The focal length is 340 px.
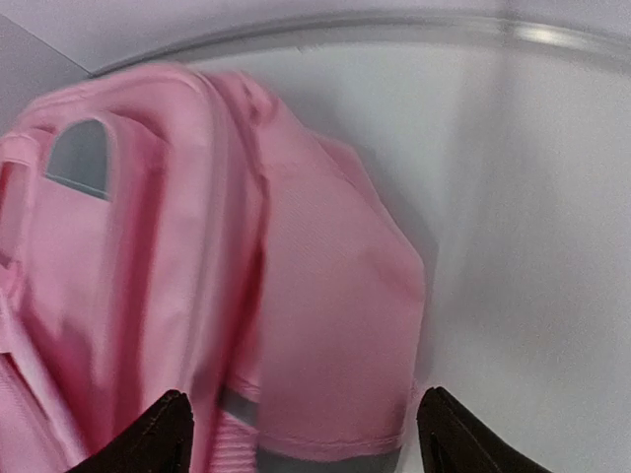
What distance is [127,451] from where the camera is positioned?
62 millimetres

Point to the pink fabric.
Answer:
[325, 296]

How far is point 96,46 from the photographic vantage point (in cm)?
36.3

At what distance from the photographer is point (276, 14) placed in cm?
23.5

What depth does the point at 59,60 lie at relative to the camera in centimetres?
40.8

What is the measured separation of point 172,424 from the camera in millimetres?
84

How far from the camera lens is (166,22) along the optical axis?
28.3 cm

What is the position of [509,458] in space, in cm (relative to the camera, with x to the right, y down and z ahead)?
(3.9, 4.3, 4.9)

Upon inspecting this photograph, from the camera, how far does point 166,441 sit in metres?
0.079

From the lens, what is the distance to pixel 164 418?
80mm

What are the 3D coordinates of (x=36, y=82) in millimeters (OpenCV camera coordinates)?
(-440, -252, 389)
